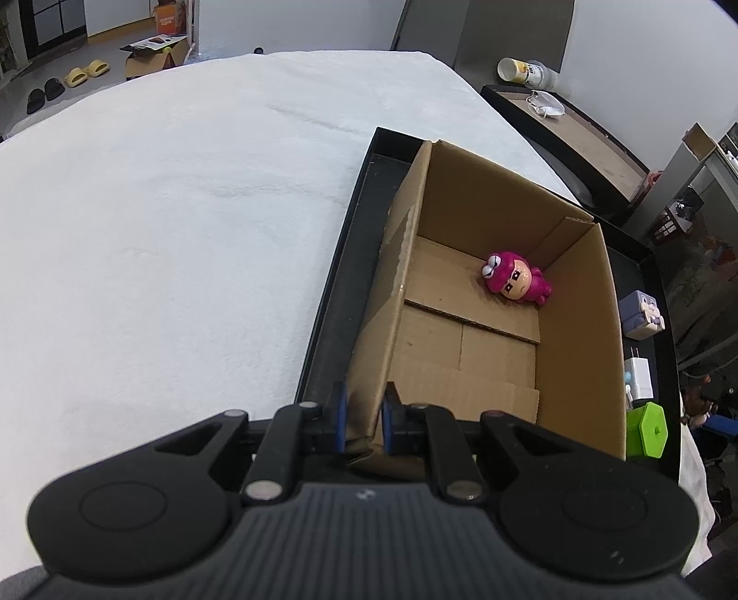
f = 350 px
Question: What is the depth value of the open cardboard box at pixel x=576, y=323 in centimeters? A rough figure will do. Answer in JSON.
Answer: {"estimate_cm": 21}

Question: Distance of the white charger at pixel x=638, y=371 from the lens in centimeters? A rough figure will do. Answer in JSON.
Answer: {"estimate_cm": 26}

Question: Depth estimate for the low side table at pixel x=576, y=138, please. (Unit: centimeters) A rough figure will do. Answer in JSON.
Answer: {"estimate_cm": 57}

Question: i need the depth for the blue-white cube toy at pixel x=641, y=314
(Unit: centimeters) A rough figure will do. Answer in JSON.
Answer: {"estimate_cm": 27}

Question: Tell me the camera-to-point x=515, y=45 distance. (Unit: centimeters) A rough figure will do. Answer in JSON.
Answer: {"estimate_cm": 57}

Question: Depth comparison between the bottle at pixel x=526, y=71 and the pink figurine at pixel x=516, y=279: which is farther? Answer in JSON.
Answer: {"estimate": "bottle"}

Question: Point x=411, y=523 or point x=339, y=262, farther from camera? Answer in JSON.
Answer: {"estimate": "point x=339, y=262"}

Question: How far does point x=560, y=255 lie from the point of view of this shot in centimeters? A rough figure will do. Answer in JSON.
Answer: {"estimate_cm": 25}

